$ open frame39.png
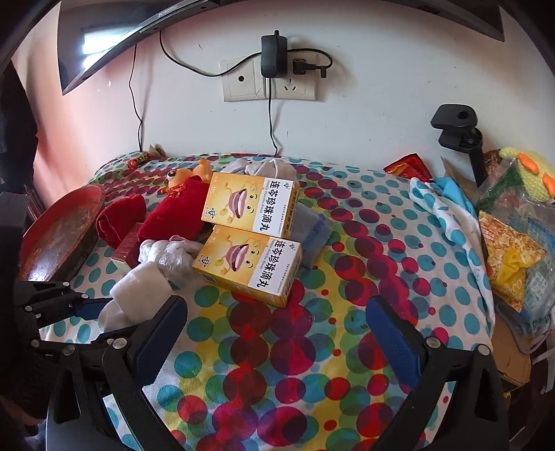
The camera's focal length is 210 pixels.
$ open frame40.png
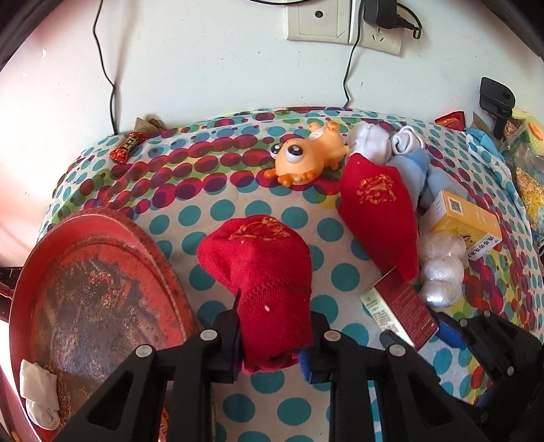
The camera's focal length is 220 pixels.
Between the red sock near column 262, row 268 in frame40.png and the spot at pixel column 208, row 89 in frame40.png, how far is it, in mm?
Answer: 284 millimeters
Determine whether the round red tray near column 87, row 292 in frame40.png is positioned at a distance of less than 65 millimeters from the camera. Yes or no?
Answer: No
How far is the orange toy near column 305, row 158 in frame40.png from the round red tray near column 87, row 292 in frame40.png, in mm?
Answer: 257 millimeters
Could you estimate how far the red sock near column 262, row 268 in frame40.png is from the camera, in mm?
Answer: 88 millimeters
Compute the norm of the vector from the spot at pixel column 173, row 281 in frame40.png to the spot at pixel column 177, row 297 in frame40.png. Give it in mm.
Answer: 12 millimeters
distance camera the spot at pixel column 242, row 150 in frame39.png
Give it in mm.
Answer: 399 millimeters
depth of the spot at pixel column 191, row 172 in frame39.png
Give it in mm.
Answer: 285 millimeters
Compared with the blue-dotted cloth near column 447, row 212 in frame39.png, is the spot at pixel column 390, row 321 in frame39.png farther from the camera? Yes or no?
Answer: No
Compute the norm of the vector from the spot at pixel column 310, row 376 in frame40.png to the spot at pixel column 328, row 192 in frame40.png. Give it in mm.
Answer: 175 millimeters
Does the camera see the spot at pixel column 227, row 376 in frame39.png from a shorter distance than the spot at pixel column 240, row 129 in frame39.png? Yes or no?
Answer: Yes
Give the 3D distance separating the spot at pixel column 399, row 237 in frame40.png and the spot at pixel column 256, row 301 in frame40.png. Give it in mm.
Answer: 106 millimeters
